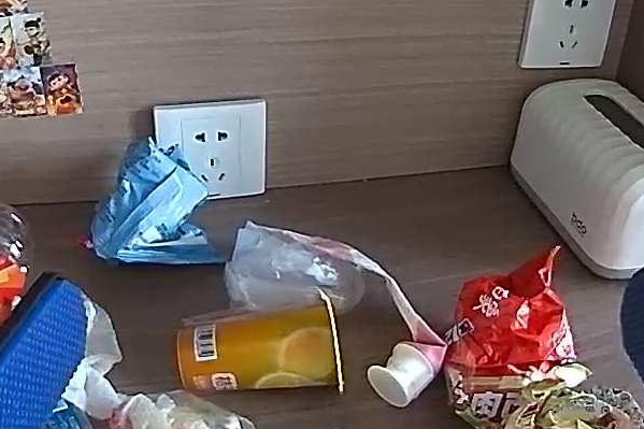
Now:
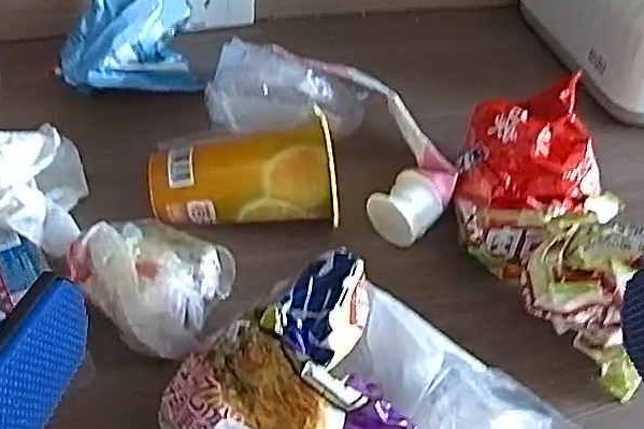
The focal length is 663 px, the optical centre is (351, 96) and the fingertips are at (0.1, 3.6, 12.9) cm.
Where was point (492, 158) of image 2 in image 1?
[477, 332]
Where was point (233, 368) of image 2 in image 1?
out of view
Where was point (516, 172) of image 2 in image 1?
[498, 343]
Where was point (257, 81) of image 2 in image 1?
[269, 266]
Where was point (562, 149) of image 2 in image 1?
[540, 321]
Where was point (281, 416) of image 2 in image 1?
out of view
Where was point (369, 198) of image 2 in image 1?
[369, 367]
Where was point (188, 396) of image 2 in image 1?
out of view
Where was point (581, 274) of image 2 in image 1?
out of view
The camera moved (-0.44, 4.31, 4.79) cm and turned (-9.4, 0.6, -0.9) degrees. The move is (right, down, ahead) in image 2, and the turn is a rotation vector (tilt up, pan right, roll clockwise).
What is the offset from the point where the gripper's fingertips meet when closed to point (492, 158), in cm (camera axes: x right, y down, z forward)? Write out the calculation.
Match in image 1: (477, 332)
Lens distortion: too large to triangulate
Estimated depth ~ 32.0 cm
Right of the camera ~ 7.0 cm
Down from the camera ~ 3.0 cm
Offset = (right, down, depth) - fingertips = (7.0, 3.0, 32.0) - (0.1, 3.6, 12.9) = (6.9, -0.6, 19.1) cm
Between the fingers? no
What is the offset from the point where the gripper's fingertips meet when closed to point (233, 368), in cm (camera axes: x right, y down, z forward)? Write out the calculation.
Match in image 1: out of view, so can't triangulate
Estimated depth ~ 18.4 cm
Right of the camera ~ -3.5 cm
Down from the camera ~ 8.1 cm
Offset = (right, down, depth) - fingertips = (-3.5, 8.1, 18.4) - (0.1, 3.6, 12.9) = (-3.6, 4.5, 5.5) cm
Between the fingers? no
